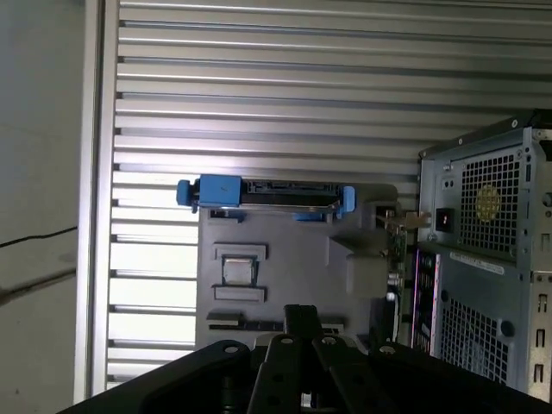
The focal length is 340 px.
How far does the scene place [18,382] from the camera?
117.3 centimetres

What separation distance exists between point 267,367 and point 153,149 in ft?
1.092

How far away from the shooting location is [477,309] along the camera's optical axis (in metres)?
0.261

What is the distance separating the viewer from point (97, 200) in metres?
0.378

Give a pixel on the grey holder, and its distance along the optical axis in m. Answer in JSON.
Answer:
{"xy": [285, 259], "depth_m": 0.371}

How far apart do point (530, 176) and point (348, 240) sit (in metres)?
0.186

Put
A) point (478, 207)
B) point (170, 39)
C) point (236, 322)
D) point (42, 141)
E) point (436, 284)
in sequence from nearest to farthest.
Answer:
point (478, 207)
point (436, 284)
point (236, 322)
point (170, 39)
point (42, 141)

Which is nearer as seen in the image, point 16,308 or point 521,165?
point 521,165

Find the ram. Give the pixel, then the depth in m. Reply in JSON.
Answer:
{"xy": [237, 325], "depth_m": 0.354}

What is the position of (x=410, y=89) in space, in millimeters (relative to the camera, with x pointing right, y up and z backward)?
(149, 136, -377)

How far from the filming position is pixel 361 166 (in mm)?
378

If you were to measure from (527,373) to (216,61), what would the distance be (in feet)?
1.261

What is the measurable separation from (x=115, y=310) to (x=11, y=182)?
1091 millimetres

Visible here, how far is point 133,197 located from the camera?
0.377 m

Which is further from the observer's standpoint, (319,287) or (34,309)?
(34,309)

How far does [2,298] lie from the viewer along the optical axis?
0.491m

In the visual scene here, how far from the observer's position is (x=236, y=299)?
0.363 m

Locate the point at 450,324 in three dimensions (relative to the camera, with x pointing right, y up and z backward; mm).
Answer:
(155, -101, -300)

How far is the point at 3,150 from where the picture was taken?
1.161 m
